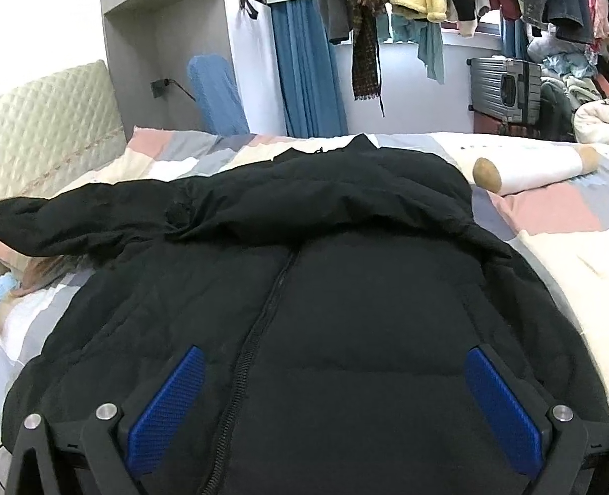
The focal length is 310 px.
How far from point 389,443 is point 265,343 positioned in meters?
0.117

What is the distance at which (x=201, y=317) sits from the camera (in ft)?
0.876

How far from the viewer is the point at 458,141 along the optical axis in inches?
28.82

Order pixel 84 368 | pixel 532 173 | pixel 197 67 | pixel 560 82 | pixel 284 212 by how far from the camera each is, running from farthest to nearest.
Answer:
pixel 560 82 → pixel 197 67 → pixel 532 173 → pixel 284 212 → pixel 84 368

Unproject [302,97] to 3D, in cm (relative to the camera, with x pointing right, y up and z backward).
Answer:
(-3.2, 104.6, -197.9)

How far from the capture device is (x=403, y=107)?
2.030 m

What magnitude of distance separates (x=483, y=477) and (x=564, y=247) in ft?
1.179

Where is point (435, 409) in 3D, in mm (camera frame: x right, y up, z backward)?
(79, -100, -159)

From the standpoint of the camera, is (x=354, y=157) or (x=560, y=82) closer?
(x=354, y=157)

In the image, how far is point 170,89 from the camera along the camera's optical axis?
136.5cm

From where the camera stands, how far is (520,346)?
0.613 ft

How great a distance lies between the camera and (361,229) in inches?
13.45

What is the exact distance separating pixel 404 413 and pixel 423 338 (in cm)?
6.5

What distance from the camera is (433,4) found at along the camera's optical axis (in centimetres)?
83.9

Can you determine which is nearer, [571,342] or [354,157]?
[571,342]

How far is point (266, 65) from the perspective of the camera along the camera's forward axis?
5.436ft

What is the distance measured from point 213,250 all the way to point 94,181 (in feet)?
1.916

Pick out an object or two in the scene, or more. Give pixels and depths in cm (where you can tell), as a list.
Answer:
- white bolster (529, 170): 43.6 cm
- quilted cream headboard (30, 125)
- sleeve (85, 217): 49.2 cm
- suitcase (503, 89): 134.4 cm
- large black puffer jacket (338, 308): 24.6 cm
